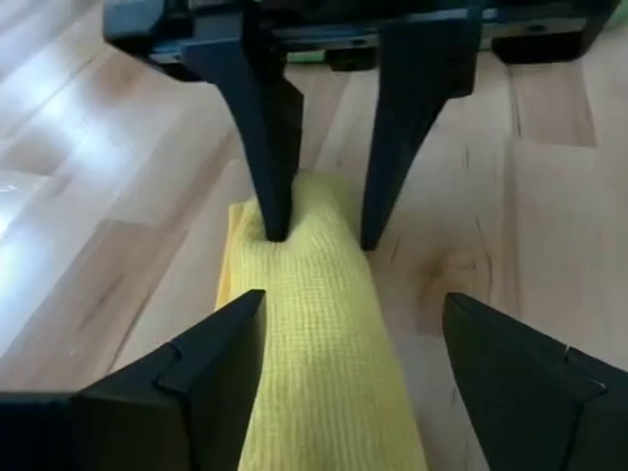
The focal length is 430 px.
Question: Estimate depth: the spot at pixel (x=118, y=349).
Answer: 15.3 centimetres.

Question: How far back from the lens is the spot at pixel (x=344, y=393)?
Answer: 10.8 centimetres.

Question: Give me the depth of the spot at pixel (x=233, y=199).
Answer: 19.4 centimetres.

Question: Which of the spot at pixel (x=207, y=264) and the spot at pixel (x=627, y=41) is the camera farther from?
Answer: The spot at pixel (x=627, y=41).

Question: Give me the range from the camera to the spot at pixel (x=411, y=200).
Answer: 18.6 centimetres.

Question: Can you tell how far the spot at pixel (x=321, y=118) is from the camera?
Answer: 22.6 centimetres.

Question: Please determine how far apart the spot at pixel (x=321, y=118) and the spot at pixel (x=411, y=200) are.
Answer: 7.3 centimetres.

